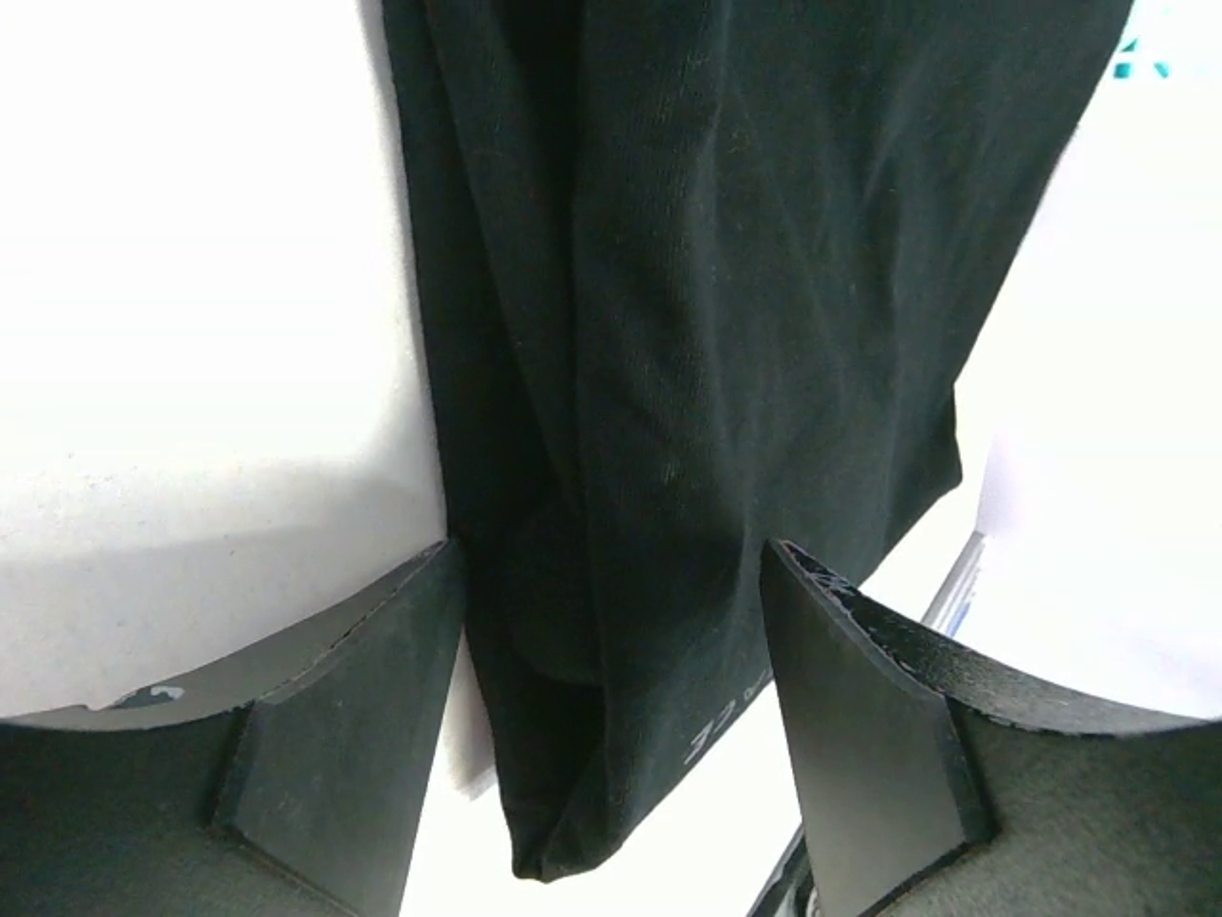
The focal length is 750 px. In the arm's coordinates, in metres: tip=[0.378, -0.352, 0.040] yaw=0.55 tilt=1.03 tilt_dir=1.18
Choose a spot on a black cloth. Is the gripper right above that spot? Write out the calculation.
Black cloth: at (646, 256)
Where the gripper would land: (606, 556)
Gap right in the image ~ -0.007 m (measured in the arm's xy plane; from this camera angle, the point appears right of the landing spot)
Gap up in the image ~ 0.059 m
Image right, in the arm's axes = (cos(yaw), sin(yaw)) = (cos(0.55), sin(0.55)) = (0.853, 0.523)
Image up, in the arm's axes = (-sin(yaw), cos(yaw)) = (-0.523, 0.853)
Move = gap right * image right + gap up * image up = -0.007 * (0.853, 0.523) + 0.059 * (-0.523, 0.853) = (-0.037, 0.047) m
New position = tip + move = (0.378, -0.352) + (-0.037, 0.047) = (0.341, -0.305) m
Length of the move = sqrt((-0.037)**2 + 0.047**2) = 0.060 m
Lined up (within 0.02 m)? 0.060 >= 0.02, so no
